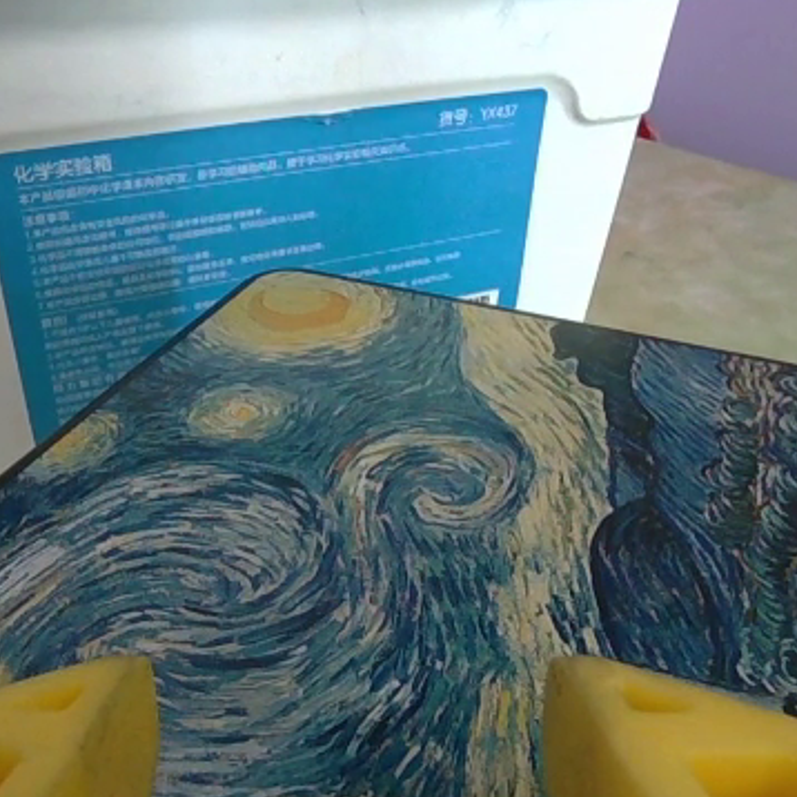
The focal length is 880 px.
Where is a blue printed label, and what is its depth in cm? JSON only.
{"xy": [123, 237], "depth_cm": 25.6}
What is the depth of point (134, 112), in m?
0.24
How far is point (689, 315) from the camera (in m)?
0.41
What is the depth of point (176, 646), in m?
0.13
